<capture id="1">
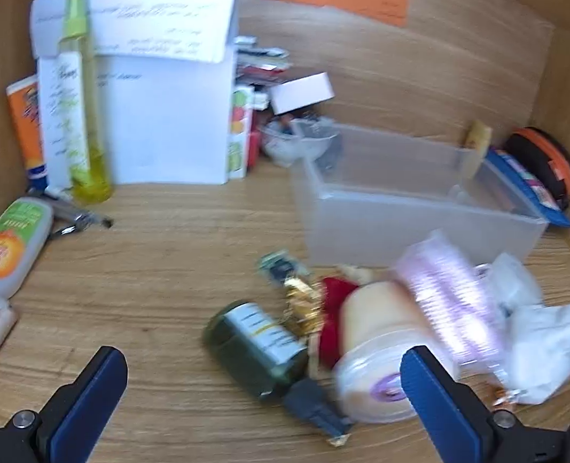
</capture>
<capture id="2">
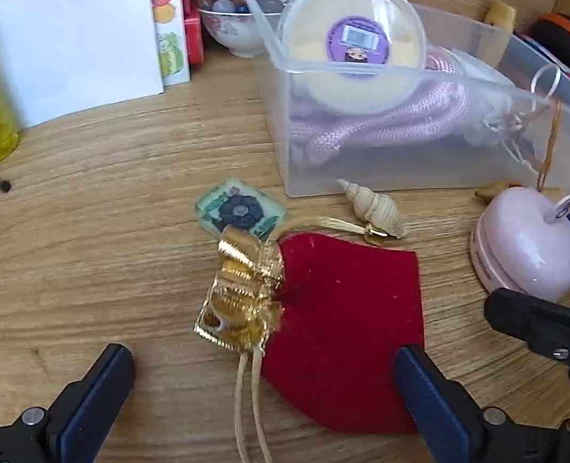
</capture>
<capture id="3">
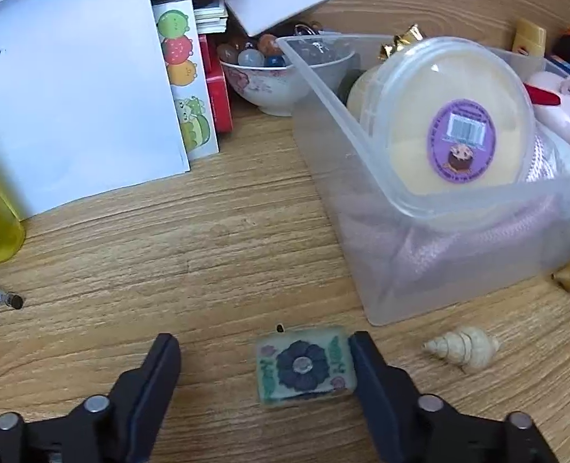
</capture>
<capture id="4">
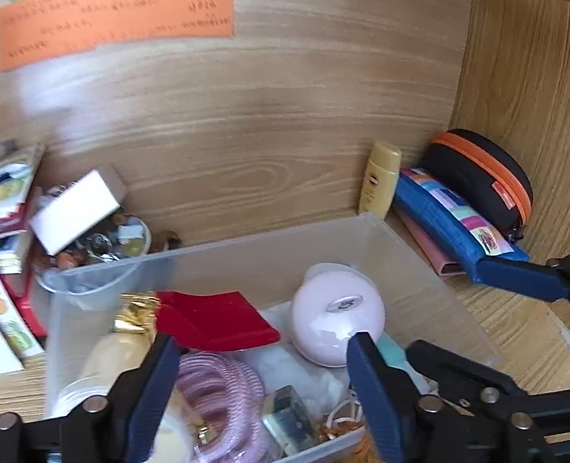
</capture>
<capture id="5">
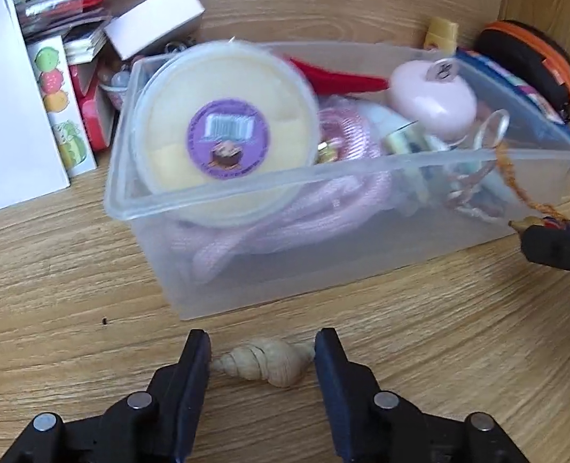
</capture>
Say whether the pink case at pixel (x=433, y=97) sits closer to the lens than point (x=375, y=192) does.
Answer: Nope.
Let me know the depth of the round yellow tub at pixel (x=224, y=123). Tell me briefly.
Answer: Approximately 10.7 centimetres.
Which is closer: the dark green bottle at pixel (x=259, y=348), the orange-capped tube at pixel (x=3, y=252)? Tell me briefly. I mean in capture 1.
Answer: The dark green bottle is closest.
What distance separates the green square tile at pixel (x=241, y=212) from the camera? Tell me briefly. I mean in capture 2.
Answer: Roughly 14.0 centimetres.
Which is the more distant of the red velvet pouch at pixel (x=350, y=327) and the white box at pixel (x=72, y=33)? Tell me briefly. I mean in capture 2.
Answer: The white box sits farther back.
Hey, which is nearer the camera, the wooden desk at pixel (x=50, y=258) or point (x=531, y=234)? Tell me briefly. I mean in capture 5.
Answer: That would be point (x=531, y=234).
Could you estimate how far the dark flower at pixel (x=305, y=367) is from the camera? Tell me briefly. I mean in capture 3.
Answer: That's 10.7 centimetres.
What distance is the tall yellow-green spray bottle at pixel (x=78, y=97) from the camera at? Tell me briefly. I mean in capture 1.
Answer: 23.4 centimetres or so.
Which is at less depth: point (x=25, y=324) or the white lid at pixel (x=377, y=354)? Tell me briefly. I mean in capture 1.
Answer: The white lid at pixel (x=377, y=354) is the nearer one.
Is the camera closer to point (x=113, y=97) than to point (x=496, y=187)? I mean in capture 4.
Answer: Yep.
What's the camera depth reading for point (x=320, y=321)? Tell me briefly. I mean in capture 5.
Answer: Somewhere near 14.4 centimetres.
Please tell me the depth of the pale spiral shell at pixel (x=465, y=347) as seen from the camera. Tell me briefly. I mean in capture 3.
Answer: Close to 10.8 centimetres.
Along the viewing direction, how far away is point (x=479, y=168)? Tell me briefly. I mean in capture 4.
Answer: Point (x=479, y=168) sits about 32.2 centimetres away.
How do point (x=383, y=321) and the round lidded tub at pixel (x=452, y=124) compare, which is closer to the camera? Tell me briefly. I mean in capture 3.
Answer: The round lidded tub at pixel (x=452, y=124) sits closer.
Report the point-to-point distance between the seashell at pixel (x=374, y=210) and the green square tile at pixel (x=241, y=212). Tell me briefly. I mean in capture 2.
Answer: Roughly 6.0 centimetres in a straight line.
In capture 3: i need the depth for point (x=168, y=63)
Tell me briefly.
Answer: Approximately 16.4 centimetres.
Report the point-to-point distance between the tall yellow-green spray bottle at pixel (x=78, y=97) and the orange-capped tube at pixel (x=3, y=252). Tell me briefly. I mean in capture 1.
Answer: About 14.9 centimetres apart.
